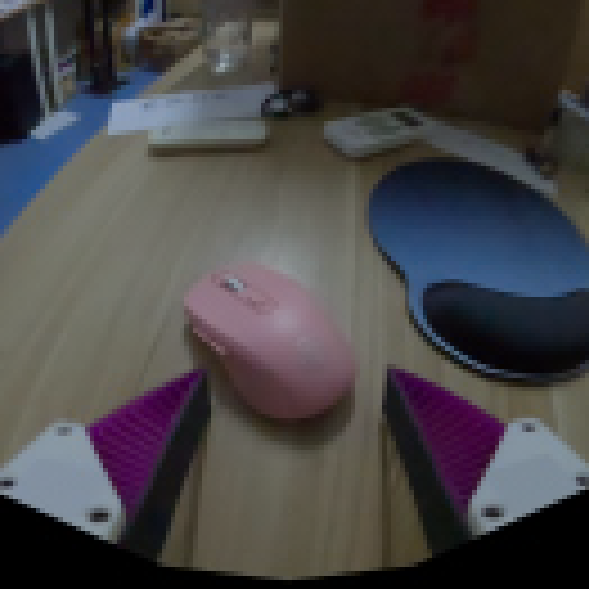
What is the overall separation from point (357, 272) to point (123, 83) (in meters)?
2.559

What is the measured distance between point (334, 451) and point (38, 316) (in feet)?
0.665

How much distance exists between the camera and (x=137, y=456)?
9.9 centimetres

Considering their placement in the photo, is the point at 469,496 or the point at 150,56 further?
the point at 150,56

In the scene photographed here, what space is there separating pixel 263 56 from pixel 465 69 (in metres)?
0.334

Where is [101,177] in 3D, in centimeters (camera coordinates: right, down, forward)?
(-18.1, -10.2, 32.3)

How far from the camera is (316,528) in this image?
0.547 feet

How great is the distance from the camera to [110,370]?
0.209 m

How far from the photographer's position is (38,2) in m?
1.272

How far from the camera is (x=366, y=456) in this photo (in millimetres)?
193

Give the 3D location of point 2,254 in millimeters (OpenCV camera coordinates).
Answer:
(-235, -21, 252)

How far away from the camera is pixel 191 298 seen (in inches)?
8.69

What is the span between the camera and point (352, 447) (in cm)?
19.6

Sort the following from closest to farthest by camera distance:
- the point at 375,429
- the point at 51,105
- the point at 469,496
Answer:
1. the point at 469,496
2. the point at 375,429
3. the point at 51,105

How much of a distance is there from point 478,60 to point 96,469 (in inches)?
21.26

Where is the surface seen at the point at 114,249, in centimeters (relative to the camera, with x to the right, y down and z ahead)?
(-13.2, -2.9, 26.8)

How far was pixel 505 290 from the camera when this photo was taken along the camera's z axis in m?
0.264

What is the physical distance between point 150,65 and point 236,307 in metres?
2.733

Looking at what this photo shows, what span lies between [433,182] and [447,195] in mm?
22

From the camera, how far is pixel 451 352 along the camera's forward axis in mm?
231

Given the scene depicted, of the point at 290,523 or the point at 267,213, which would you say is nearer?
the point at 290,523

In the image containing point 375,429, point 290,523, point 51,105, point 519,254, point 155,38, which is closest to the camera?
point 290,523
